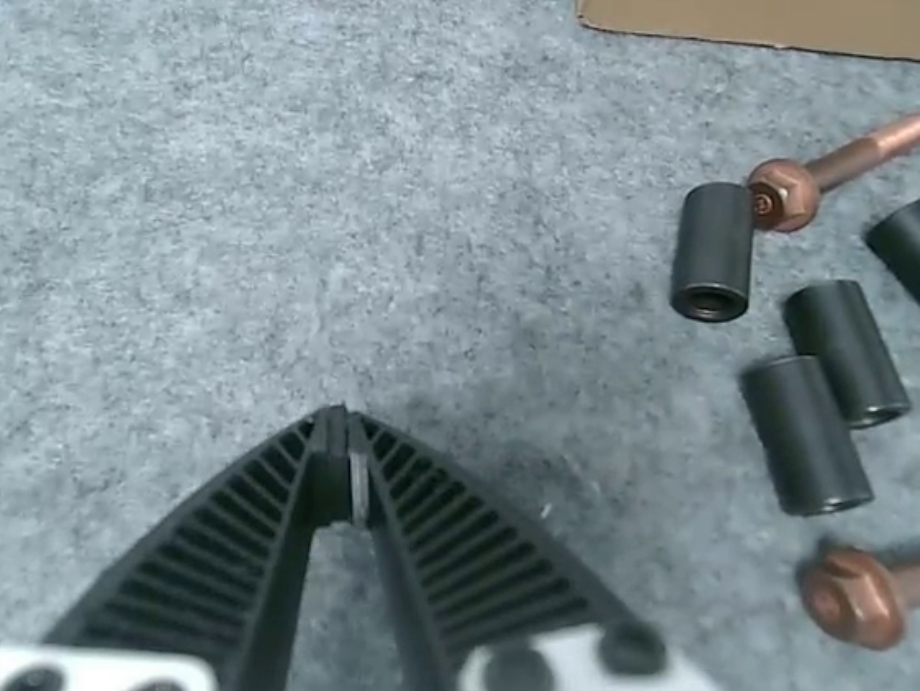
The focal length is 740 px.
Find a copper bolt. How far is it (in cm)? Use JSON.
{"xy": [860, 598], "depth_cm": 14.7}
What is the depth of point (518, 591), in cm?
8.6
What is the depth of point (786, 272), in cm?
19.6
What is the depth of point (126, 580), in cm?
8.7
